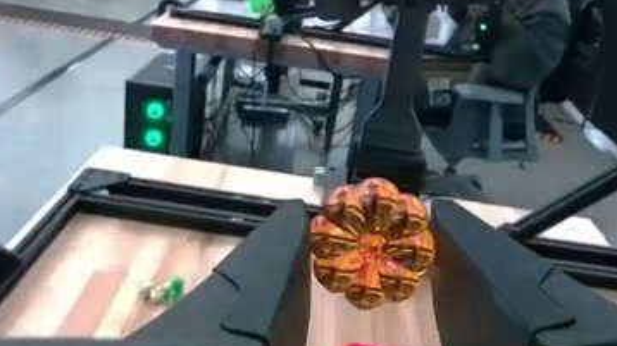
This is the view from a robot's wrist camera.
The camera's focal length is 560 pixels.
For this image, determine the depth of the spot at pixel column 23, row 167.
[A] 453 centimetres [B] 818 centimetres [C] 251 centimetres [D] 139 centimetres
C
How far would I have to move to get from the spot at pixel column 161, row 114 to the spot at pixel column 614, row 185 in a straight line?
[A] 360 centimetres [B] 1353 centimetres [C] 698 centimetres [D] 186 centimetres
D
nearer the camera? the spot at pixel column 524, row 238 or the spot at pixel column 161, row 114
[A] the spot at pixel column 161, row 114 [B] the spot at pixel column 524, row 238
B
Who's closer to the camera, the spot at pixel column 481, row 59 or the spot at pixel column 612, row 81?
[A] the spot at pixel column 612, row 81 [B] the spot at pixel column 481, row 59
B
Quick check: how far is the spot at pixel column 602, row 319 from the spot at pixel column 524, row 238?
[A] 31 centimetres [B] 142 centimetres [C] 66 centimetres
C
